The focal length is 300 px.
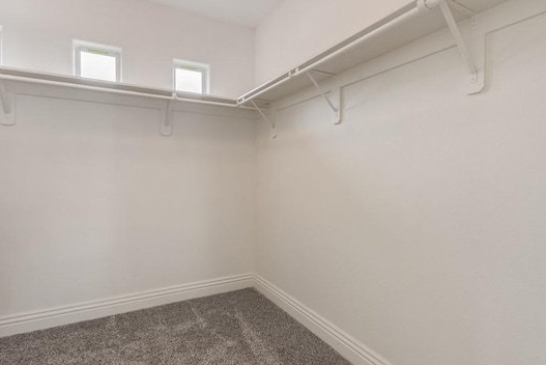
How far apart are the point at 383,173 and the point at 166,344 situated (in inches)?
71.5

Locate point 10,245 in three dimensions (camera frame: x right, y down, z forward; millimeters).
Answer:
(-1857, 443, 2205)

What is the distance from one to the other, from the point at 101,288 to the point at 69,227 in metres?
0.55

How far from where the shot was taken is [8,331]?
2.21m

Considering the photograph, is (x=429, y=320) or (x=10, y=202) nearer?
(x=429, y=320)

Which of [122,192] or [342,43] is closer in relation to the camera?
[342,43]

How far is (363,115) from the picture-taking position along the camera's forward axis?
1.77 metres

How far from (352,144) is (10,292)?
103 inches

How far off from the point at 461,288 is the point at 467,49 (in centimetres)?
104

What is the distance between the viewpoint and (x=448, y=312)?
1339 mm

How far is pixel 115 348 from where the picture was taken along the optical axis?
203cm

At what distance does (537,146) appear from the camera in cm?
103

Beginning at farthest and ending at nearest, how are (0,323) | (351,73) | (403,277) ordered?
(0,323), (351,73), (403,277)

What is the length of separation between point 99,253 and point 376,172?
2233mm

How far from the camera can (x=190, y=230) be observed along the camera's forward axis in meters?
2.80

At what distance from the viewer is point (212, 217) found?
2889 millimetres

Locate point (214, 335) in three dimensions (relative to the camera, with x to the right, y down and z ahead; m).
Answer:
(-0.41, 1.09, 2.16)

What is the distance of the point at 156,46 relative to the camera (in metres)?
2.58

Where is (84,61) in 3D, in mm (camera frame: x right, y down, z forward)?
(-1486, -958, 2403)

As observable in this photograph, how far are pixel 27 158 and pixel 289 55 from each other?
6.94 feet

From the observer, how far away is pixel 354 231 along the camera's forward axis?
1.85m

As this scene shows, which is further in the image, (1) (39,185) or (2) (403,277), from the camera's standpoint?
(1) (39,185)

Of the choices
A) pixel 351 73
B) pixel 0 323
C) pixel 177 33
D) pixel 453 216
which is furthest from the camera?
pixel 177 33
